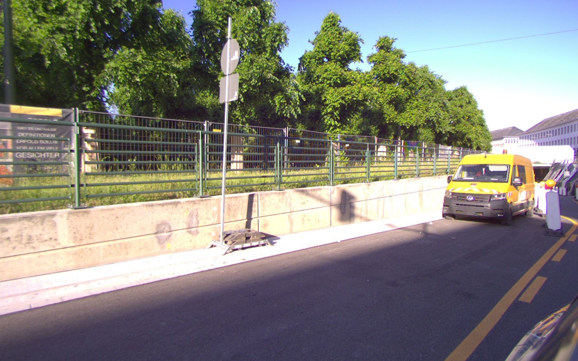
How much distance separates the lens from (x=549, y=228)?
919cm

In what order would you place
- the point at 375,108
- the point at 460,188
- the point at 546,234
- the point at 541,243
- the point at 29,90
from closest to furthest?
the point at 541,243, the point at 546,234, the point at 460,188, the point at 29,90, the point at 375,108

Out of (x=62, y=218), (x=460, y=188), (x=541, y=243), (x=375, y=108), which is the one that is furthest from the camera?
(x=375, y=108)

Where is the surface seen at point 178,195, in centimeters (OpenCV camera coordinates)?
(-223, 29, 637)

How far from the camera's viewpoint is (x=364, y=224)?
907 centimetres

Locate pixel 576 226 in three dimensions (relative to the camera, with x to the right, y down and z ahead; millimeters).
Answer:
(9199, 1417, 10489)

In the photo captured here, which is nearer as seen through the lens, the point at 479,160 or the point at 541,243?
the point at 541,243

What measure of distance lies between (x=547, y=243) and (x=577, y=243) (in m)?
0.76

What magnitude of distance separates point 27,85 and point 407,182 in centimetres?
1623

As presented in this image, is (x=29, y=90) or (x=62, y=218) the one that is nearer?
(x=62, y=218)

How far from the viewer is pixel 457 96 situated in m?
40.4

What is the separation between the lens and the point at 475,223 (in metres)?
10.7

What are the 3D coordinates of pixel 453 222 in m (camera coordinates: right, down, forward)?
(5.46, 1.34, 10.78)

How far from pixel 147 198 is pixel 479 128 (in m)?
43.3

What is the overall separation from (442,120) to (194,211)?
1126 inches

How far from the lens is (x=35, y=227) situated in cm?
413

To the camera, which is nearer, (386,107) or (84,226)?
(84,226)

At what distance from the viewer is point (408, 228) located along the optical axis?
9.43 meters

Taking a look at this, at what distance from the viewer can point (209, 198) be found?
593 centimetres

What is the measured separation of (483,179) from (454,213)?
5.17 feet

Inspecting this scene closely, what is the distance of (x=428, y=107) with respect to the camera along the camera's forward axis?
83.5 feet

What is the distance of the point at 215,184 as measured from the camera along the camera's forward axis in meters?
7.63

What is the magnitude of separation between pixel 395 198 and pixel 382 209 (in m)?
0.97
